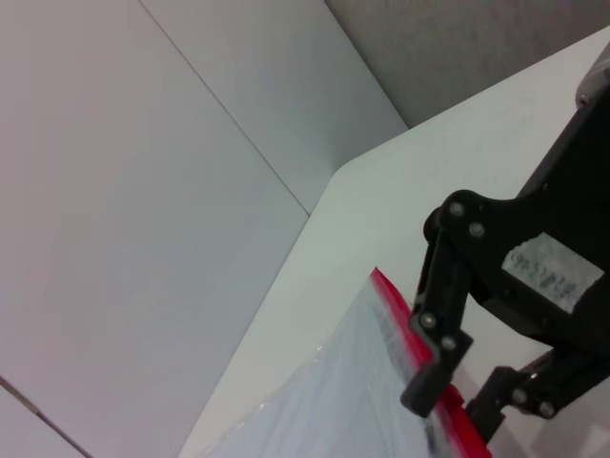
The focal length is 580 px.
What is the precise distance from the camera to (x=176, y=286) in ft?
1.731

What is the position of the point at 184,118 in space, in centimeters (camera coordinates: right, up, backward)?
(-11.4, 11.3, -58.1)

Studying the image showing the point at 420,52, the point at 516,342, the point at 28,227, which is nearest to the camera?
the point at 516,342

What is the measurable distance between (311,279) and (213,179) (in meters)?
0.143

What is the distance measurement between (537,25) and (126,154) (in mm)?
544

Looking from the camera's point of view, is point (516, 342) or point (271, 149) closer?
point (516, 342)

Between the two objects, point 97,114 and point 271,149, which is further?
point 271,149

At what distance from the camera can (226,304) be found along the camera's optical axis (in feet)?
1.857

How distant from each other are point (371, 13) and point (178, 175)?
0.428m

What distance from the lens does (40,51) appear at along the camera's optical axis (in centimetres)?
47.7

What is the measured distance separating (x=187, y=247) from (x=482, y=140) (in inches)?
11.64

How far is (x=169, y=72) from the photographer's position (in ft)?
1.893

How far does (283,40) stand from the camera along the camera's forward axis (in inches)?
28.75

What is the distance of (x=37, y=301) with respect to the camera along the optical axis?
1.421 ft

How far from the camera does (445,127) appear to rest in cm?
64.1

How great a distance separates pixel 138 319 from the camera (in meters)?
0.491

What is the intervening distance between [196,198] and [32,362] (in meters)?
0.216

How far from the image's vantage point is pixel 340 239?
0.593m

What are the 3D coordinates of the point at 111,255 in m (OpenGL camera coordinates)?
(-0.156, -0.020, -0.487)

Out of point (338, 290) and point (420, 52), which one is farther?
point (420, 52)

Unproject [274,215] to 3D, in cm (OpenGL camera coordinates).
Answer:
(-2.8, 1.8, -65.4)

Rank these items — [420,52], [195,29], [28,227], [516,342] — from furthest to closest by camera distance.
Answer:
[420,52]
[195,29]
[28,227]
[516,342]

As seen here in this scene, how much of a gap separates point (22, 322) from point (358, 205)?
1.155 ft
